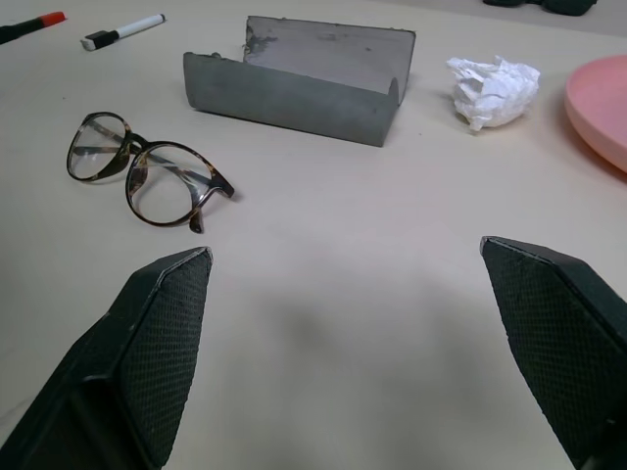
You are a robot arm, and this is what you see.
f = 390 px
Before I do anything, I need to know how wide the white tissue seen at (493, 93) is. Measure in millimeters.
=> 55
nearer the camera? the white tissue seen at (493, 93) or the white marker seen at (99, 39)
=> white tissue
